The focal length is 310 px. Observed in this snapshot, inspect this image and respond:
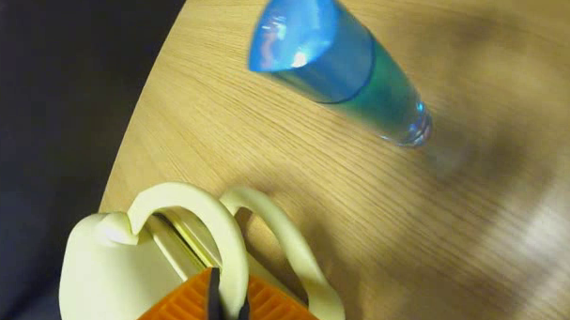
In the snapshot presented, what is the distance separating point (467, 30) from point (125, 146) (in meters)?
0.58

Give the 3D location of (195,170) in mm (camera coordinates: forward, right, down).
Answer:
(371, -113, 16)

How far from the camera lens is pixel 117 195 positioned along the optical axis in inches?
20.44

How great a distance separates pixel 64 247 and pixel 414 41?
0.77m

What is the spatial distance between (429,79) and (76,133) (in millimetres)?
544

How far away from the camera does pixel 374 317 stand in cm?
20.1

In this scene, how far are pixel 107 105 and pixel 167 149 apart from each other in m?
0.18

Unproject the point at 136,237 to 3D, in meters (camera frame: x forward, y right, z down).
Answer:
(0.181, -0.099, 0.063)

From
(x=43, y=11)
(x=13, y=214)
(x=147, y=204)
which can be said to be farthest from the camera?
(x=13, y=214)

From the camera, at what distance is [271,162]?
0.970ft

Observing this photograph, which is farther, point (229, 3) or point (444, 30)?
point (229, 3)

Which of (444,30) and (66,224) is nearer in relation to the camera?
(444,30)

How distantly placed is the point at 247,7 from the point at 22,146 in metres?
0.46

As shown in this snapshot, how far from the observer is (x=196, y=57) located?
41.0 cm

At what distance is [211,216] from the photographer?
0.14 metres

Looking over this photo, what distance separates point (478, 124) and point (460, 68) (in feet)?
0.16

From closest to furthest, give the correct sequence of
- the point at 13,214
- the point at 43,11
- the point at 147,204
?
the point at 147,204 → the point at 43,11 → the point at 13,214

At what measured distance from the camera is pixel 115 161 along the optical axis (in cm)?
54.1

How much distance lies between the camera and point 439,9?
200 mm

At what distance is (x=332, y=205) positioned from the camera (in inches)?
9.74

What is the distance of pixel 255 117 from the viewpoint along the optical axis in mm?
318

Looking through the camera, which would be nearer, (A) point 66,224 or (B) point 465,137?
(B) point 465,137

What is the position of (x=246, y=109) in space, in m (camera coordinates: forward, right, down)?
(0.330, -0.042, -0.065)
